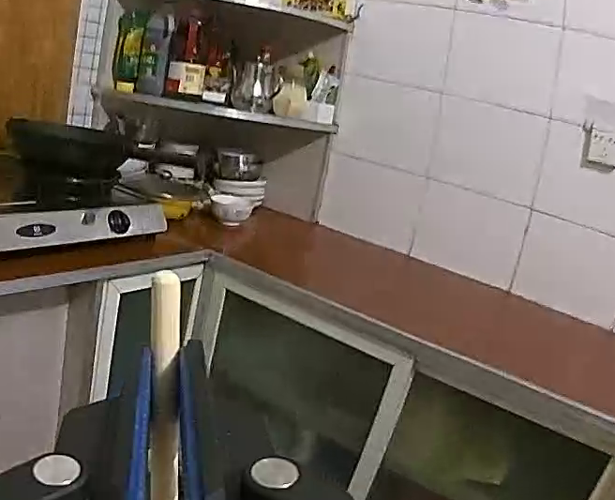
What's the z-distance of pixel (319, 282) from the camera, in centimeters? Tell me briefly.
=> The distance from the camera to pixel (319, 282) is 131.9 centimeters.
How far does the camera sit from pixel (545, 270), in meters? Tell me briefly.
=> The distance between the lens and pixel (545, 270) is 1.534 meters.
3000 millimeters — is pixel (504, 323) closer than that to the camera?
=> yes
